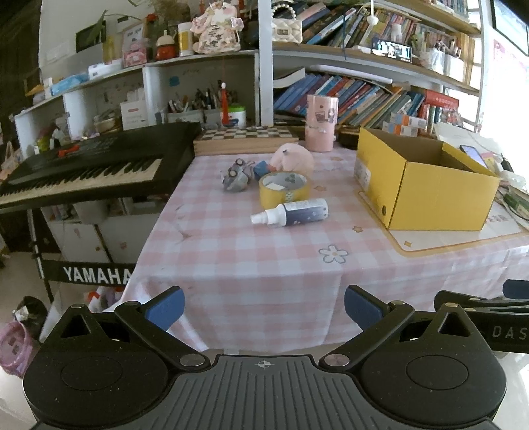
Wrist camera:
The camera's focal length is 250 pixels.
If I tell someone to run a cable straight from the camera to one object, which needs less cable, the tape roll or the pink canister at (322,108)?
=> the tape roll
When a scanner sweeps this picture from top to bottom, does it reach the pink canister later than the tape roll?
=> no
Would the pink canister need a longer hook than the bottle at (307,211) to pull it in to the camera?
=> yes
Treating the picture as a map oriented with south at the top, which is further south: the pink canister or the bottle at (307,211)?
=> the pink canister
